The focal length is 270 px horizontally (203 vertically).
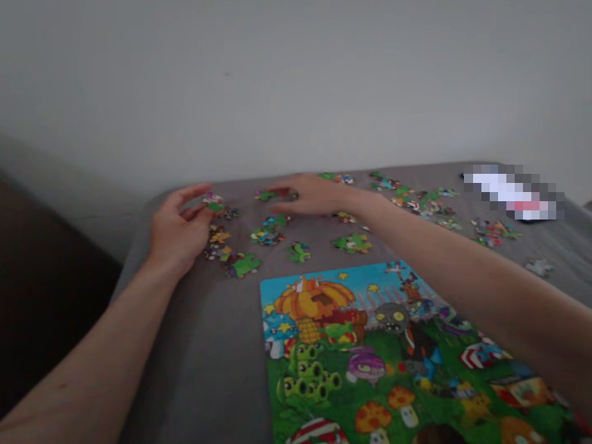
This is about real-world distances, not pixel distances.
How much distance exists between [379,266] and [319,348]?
136 mm

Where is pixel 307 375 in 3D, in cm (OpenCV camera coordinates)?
(1.1, 17.8, 26.2)

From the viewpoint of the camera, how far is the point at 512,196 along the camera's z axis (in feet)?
1.411

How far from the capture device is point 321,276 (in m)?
0.337

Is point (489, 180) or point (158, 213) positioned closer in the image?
point (158, 213)

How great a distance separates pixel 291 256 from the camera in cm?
35.6

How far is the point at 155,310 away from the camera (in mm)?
274

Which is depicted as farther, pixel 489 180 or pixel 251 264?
pixel 489 180

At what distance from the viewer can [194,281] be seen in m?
0.334

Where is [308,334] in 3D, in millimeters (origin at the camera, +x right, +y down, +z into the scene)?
(13, 146, 286)

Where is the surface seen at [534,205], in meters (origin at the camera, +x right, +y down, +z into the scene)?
(0.393, -0.036, 0.416)

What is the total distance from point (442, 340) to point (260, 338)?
7.04 inches

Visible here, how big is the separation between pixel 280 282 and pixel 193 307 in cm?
9.6

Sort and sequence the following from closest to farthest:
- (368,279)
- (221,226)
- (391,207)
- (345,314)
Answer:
(391,207)
(345,314)
(368,279)
(221,226)

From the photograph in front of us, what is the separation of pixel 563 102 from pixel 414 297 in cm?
88.9

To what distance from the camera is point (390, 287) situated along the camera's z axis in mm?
322

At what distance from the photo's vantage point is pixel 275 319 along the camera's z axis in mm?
298

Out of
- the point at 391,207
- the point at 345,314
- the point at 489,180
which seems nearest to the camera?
the point at 391,207

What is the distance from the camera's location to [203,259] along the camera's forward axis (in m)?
0.354

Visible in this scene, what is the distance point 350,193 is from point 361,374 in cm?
22.4

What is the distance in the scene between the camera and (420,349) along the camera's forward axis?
0.275 metres

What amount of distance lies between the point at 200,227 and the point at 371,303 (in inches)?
8.79
